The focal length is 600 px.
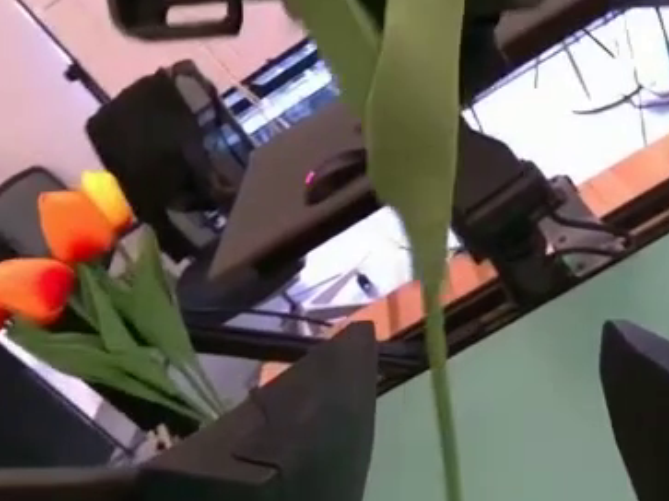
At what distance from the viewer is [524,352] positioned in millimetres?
508

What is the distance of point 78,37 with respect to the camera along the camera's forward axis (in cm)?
302.0

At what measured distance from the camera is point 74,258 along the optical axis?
15.35 inches

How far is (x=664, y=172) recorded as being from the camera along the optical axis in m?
0.57

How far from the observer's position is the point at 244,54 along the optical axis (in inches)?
120.95

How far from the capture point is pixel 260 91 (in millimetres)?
3129

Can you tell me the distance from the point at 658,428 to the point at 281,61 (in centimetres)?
317.2

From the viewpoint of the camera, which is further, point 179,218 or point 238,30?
point 179,218

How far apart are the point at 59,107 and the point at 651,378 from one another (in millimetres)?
3505

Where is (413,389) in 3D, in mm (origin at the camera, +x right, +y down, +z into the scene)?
(76, 131, 560)

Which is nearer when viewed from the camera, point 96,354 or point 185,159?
point 96,354

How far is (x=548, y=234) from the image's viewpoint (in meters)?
0.57

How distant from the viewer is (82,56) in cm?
306.1

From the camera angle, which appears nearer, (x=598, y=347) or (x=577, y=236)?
(x=598, y=347)

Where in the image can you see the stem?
(434, 262)

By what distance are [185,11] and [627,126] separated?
2.56 m

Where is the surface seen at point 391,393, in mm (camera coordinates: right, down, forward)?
(56, 137, 575)

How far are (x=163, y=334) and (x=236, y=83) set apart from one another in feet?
9.32
